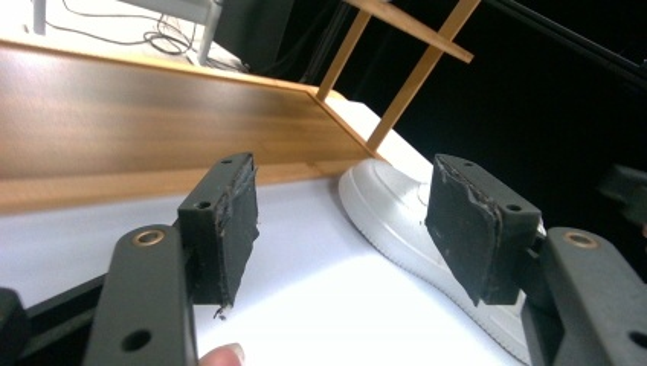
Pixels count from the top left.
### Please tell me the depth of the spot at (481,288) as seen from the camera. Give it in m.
0.084

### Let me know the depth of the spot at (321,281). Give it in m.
0.272

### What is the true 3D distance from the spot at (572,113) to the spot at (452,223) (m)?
1.190

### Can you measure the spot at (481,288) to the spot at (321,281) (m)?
0.200

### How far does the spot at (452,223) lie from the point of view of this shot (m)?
0.096

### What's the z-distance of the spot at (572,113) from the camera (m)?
1.009

